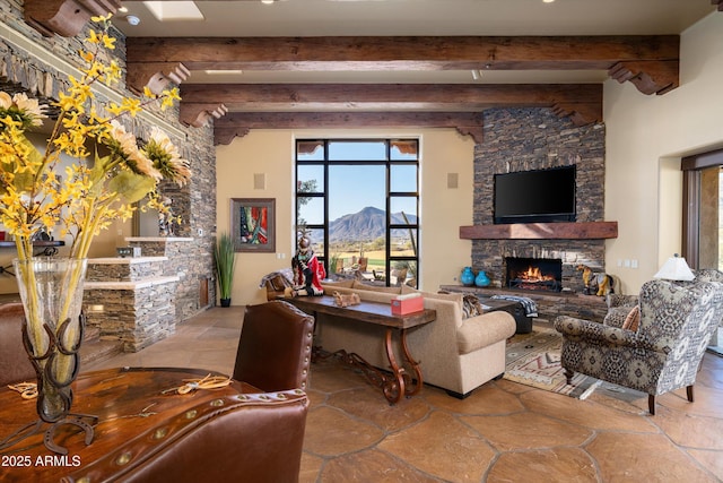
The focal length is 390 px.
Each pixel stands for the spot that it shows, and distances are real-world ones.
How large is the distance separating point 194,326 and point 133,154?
499cm

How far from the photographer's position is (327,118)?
710 centimetres

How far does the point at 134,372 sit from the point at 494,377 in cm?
290

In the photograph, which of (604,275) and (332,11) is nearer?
(332,11)

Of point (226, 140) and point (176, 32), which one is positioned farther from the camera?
point (226, 140)

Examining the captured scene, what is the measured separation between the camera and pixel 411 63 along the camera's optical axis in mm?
4562

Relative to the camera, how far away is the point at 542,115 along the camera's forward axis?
6.38m

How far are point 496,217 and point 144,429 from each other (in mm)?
6661

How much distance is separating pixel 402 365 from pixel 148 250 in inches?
153

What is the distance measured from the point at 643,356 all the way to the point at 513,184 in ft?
14.2

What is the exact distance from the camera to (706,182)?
459 cm

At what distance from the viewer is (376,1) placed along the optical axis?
381 centimetres

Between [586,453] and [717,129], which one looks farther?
[717,129]

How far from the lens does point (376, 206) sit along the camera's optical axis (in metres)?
7.53

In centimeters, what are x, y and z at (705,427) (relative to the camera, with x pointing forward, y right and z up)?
(266, 237, -128)

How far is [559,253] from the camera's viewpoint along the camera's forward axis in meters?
6.16

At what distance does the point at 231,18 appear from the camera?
4117 mm

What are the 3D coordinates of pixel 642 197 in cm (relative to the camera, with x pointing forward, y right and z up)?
(507, 369, 58)

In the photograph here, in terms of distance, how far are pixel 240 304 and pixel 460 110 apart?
5.40 metres

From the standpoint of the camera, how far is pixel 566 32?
173 inches

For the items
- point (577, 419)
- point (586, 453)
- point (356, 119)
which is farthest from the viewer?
point (356, 119)

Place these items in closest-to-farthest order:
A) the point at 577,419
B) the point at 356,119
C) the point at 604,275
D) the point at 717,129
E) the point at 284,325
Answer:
the point at 284,325 → the point at 577,419 → the point at 717,129 → the point at 604,275 → the point at 356,119

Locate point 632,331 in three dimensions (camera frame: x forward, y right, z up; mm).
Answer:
(2902, 2039, -681)
